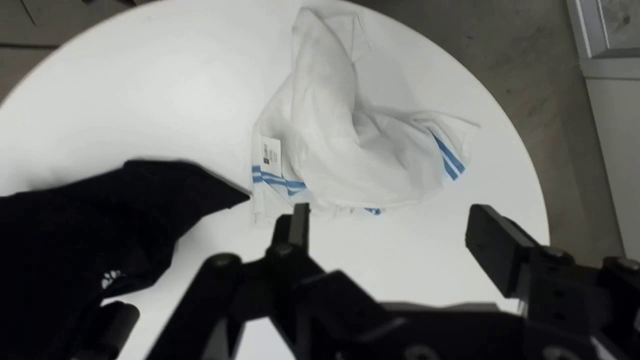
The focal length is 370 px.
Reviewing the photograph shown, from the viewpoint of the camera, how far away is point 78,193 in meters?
0.483

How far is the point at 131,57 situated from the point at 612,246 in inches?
67.17

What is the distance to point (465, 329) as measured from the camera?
0.090 metres

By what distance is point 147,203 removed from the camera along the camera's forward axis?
477mm

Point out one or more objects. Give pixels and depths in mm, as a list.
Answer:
- towel [340, 150]: 507 mm

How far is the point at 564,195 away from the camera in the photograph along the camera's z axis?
1330mm

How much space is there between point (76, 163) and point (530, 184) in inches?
25.50

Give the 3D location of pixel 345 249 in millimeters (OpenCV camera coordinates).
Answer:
(37, 102, 552)

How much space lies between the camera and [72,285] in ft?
1.072

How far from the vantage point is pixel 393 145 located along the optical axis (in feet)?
1.665

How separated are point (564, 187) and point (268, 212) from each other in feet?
4.058

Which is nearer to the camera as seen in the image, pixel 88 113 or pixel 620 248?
pixel 88 113

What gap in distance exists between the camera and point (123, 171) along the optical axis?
1.610 ft

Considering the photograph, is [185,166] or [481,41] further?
[481,41]

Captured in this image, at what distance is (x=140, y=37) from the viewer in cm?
46.1

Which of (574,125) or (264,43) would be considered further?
(574,125)

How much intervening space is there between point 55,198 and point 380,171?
1.393ft

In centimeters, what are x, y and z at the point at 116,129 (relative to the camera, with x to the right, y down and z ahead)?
(-27.3, -7.0, 49.0)
